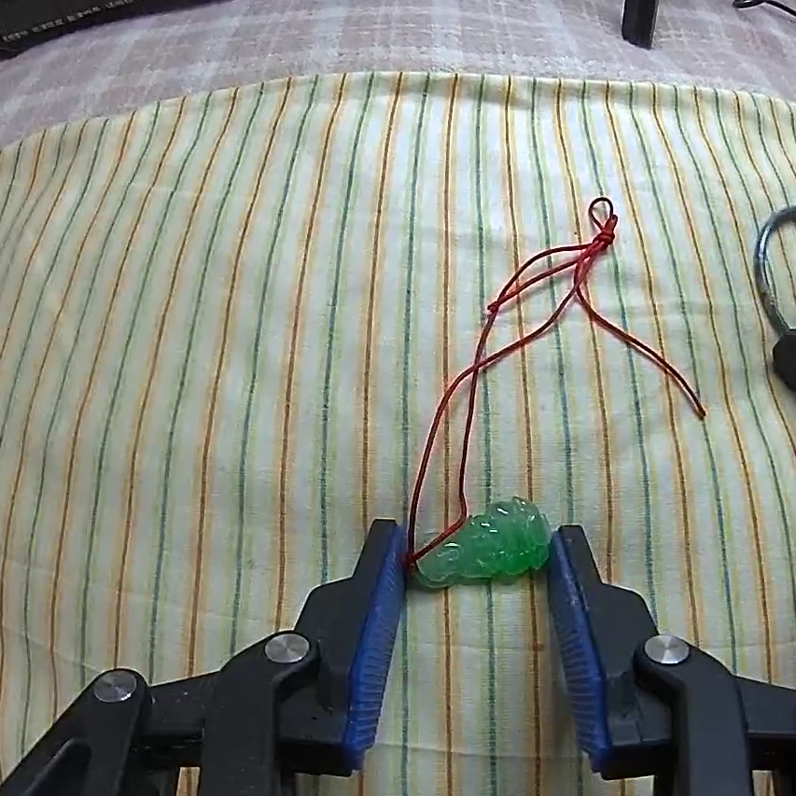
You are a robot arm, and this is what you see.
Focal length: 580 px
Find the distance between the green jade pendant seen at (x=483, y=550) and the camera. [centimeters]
11.7 cm
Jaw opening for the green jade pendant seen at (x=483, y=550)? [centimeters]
1.5 cm
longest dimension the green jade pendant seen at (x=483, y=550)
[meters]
0.027 m
